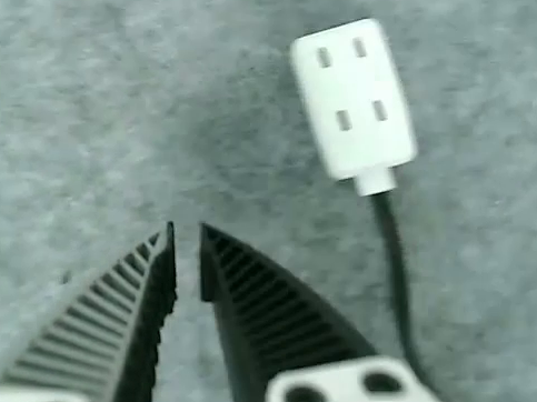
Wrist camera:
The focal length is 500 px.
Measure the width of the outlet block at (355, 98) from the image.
The outlet block at (355, 98): about 2.9 centimeters.
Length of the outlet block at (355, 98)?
Roughly 4.3 centimeters at its longest.
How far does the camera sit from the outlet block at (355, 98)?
Estimated at 15.1 centimeters.
